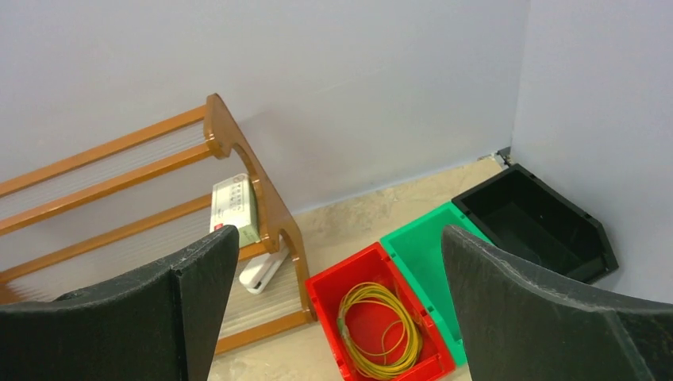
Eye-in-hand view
Am I right that point column 450, row 269 is closer to the camera than point column 314, row 244, or not?
Answer: Yes.
Would point column 392, row 84 be farther from the viewpoint than point column 458, row 161?
Answer: No.
depth check: point column 434, row 78 vs point column 258, row 35, which is farther
Answer in a sentence.
Answer: For point column 434, row 78 versus point column 258, row 35, the deeper object is point column 434, row 78.
How much distance separates the camera from point column 65, row 226? Answer in a sentence.
Answer: The range from the camera to point column 65, row 226 is 22 in.
